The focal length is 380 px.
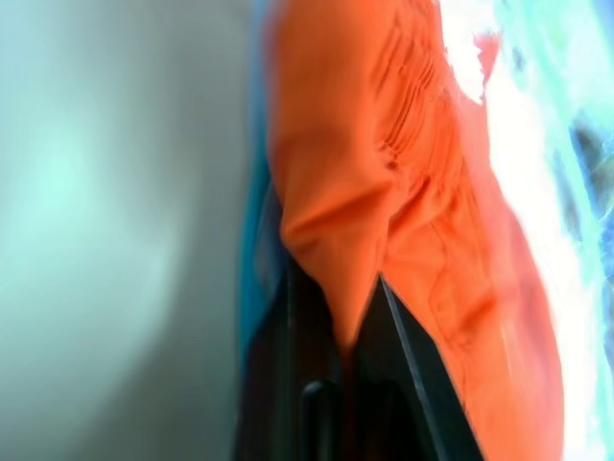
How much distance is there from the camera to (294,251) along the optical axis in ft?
0.256

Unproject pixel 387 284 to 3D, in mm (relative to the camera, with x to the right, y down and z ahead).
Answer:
(16, 10, 71)

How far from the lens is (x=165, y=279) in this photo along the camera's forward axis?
0.084 metres

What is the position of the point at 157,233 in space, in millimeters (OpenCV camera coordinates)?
(-33, 1, 85)

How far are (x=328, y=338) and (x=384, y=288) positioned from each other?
0.56 inches

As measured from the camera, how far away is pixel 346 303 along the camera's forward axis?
0.221 ft

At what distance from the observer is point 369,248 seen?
7.2 cm

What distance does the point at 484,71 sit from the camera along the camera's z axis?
0.832ft

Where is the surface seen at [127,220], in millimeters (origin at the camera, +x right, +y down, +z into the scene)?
(-38, -2, 82)

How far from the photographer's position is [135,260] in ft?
0.267

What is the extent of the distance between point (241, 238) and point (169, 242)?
1.7 centimetres

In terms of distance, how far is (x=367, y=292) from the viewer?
0.069 m

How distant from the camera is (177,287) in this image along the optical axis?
84 mm

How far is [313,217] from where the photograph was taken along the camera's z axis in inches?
3.11
